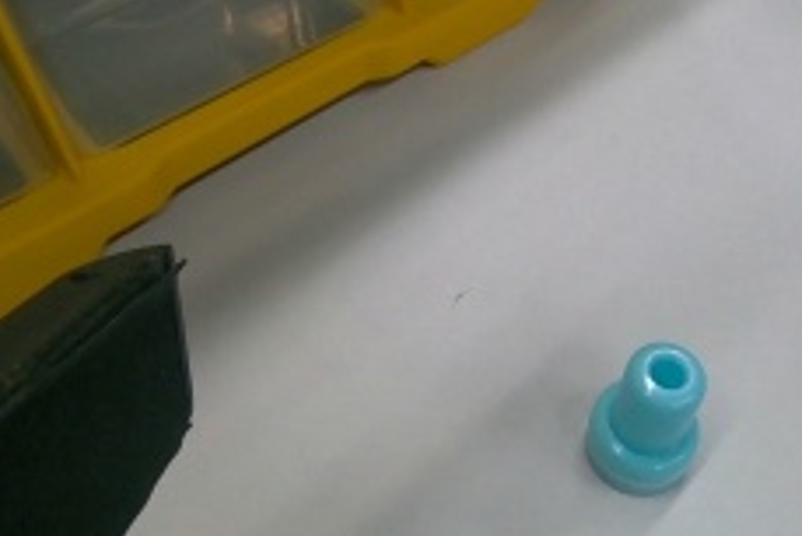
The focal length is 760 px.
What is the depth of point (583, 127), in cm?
27.1
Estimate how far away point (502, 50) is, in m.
0.299
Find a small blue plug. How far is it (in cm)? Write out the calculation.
Location: (646, 425)
Edge pixels: (593, 410), (697, 425)
Size in pixels = √((697 - 593)² + (425 - 410)²) = 105 px
Physical size ≈ 2.5 cm
Depth = focal length × physical size / size in pixels = 760 × 2.5 / 105 = 18.1 cm
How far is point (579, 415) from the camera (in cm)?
19.8
